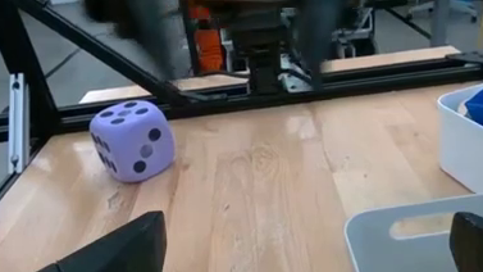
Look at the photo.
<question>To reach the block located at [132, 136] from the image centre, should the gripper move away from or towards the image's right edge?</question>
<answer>Away from.</answer>
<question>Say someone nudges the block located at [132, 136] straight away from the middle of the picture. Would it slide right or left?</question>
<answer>Left.</answer>
